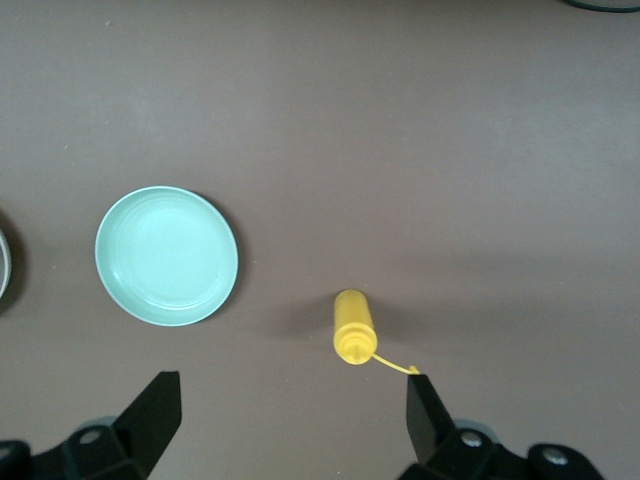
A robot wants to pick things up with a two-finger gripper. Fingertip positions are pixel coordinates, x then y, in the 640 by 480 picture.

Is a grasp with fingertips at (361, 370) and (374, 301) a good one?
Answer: Yes

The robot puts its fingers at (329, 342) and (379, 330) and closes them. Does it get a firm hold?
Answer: Yes

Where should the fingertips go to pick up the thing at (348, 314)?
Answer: [[330, 351], [380, 319]]

